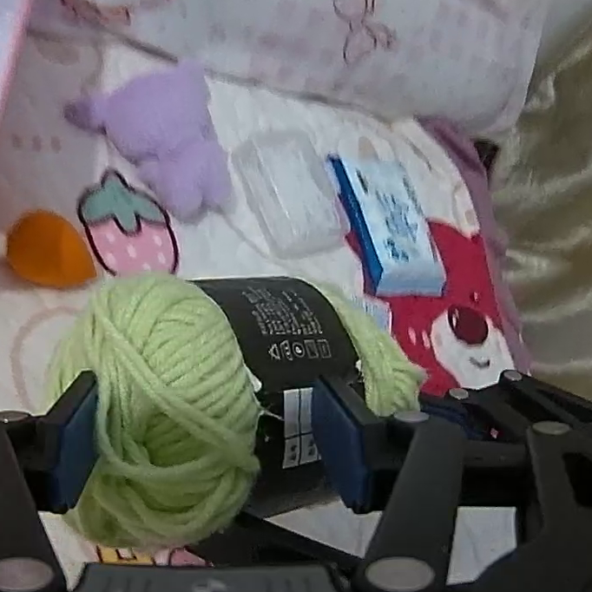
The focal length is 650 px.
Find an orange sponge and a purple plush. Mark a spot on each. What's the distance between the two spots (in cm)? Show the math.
Orange sponge: at (47, 246), depth ~ 33.7 cm
Purple plush: at (173, 144), depth ~ 41.2 cm
Offset in the image plane ~ 9.0 cm
Depth offset = 41.2 - 33.7 = 7.5 cm
Straight-line distance = sqrt(offset in the image plane**2 + depth offset**2) = sqrt(9.0**2 + 7.5**2) = 11.7 cm
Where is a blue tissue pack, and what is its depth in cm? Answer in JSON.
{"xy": [390, 222], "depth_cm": 50.3}
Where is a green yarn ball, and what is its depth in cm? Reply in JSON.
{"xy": [164, 396], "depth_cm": 13.1}
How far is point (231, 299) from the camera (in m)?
0.16
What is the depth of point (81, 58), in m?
0.44
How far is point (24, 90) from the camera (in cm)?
41.1
